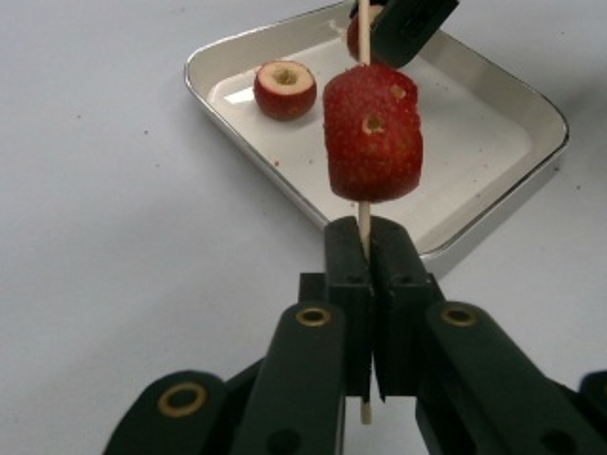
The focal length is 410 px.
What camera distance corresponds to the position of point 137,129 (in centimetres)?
19.2

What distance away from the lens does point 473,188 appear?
0.189m

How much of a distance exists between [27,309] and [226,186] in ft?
0.273

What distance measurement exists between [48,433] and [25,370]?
21 millimetres

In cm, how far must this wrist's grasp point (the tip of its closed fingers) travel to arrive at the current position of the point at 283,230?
5.9

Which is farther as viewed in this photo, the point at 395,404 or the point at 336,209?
the point at 336,209

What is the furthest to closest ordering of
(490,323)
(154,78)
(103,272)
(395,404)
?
1. (154,78)
2. (103,272)
3. (395,404)
4. (490,323)

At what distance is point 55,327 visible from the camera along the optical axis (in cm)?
13.6

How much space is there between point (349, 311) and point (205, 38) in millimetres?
216

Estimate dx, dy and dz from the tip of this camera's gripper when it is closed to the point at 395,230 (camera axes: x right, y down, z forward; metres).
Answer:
(0.007, -0.007, -0.020)

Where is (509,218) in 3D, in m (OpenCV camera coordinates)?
(0.094, -0.004, 0.184)

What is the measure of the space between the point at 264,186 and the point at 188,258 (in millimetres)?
46

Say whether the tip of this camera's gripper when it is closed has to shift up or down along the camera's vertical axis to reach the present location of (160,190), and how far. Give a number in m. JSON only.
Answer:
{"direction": "up", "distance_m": 0.023}

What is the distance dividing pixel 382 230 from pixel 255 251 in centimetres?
7.6

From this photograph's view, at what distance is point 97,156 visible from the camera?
0.180m

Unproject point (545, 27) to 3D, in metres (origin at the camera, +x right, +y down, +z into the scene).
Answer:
(0.181, -0.150, 0.300)

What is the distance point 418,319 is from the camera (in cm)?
7.2

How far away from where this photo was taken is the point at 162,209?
16.7 centimetres

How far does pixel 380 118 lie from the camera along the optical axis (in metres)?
0.081

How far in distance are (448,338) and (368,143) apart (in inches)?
1.57

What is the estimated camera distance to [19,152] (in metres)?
0.177

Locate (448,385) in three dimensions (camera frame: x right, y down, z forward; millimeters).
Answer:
(21, 23, 59)

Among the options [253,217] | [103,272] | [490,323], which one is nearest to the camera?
[490,323]

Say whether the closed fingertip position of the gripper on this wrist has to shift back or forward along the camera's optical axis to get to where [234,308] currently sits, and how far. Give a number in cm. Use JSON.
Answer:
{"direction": "forward", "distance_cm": 3.3}

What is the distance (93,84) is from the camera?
207mm

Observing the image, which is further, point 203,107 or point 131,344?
point 203,107

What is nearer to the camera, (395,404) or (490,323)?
(490,323)
